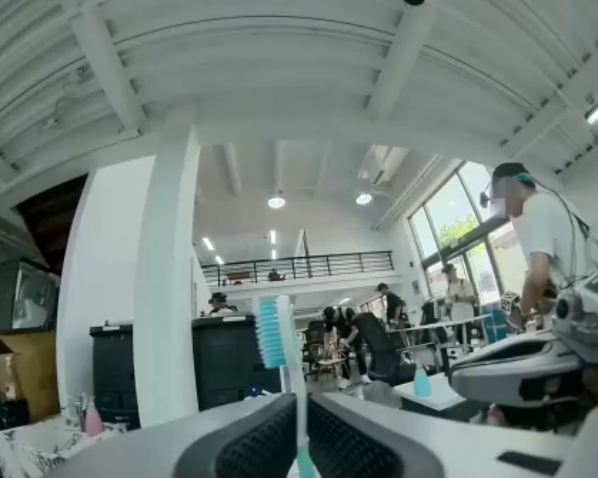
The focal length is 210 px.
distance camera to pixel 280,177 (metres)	6.62
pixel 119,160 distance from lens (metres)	1.50
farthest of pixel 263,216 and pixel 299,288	pixel 263,216
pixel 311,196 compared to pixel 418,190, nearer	pixel 418,190
